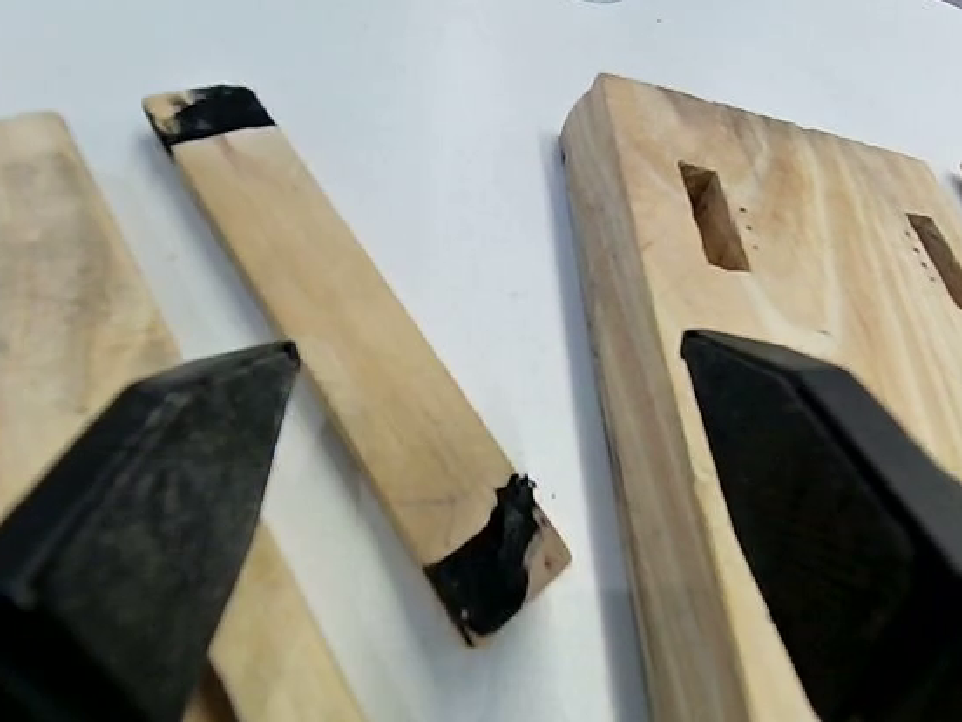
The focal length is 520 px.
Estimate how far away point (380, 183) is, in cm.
17.0
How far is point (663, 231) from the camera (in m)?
0.159
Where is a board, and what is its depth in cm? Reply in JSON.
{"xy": [731, 220], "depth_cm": 17.2}
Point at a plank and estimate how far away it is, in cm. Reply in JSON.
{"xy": [436, 468], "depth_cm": 11.8}
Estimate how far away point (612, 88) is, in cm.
18.7
